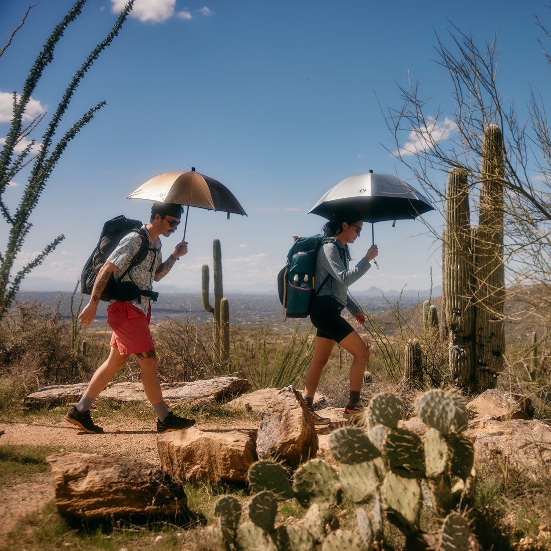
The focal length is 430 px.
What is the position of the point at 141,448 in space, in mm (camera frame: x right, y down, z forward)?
(-1256, 1618, 4020)

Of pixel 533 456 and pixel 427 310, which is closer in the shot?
pixel 533 456

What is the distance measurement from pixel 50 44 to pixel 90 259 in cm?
398

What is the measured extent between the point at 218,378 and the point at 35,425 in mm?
2300

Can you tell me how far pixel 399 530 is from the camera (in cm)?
226

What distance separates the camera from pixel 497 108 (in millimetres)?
3443

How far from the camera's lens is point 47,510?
2.64 metres

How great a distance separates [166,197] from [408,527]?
330 cm

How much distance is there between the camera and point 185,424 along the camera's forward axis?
408cm

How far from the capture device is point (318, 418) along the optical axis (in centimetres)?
450

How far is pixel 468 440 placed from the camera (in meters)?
2.12

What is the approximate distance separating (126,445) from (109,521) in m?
1.57

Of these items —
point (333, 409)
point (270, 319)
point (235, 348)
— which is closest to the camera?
point (333, 409)

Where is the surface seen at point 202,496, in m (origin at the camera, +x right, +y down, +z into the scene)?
(-0.51, 1.54, 2.99)

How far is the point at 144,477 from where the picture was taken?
2.66 metres

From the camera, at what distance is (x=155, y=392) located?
13.0ft

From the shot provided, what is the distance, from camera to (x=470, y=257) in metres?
5.13

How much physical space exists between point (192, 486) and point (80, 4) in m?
6.48

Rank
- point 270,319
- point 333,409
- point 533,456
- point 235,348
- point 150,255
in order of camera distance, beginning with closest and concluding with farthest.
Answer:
point 533,456 < point 150,255 < point 333,409 < point 270,319 < point 235,348

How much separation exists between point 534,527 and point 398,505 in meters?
0.93

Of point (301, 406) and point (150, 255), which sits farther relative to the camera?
point (150, 255)

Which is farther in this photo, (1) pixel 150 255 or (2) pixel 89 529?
(1) pixel 150 255

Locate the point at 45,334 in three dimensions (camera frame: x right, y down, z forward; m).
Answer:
(-4.15, 1.06, 7.75)
